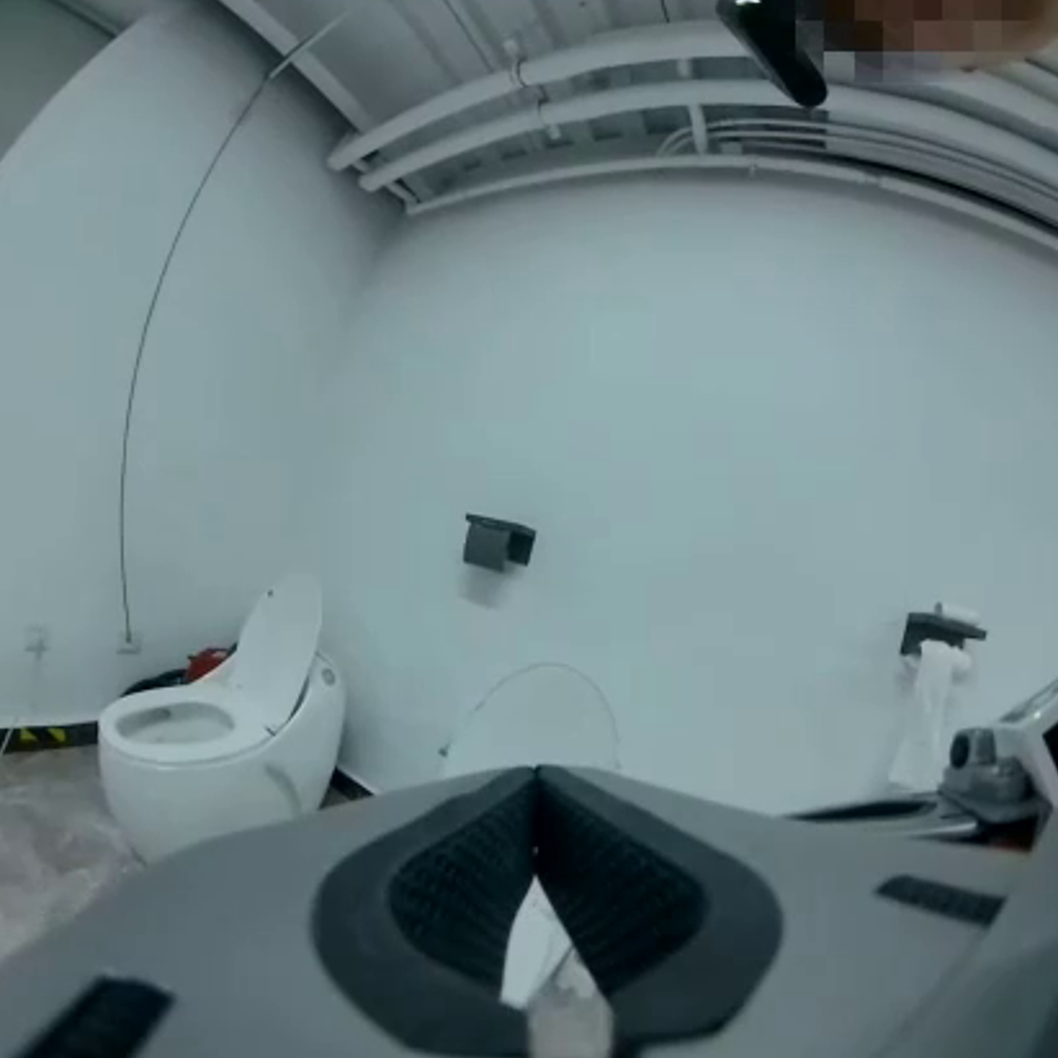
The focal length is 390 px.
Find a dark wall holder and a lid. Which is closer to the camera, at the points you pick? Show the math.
Dark wall holder: at (490, 541), depth ≈ 98.6 cm
Lid: at (541, 714), depth ≈ 71.5 cm
Depths: 71.5 < 98.6
Closer: lid
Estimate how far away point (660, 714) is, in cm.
88.2
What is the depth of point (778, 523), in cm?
80.2
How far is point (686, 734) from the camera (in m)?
0.853
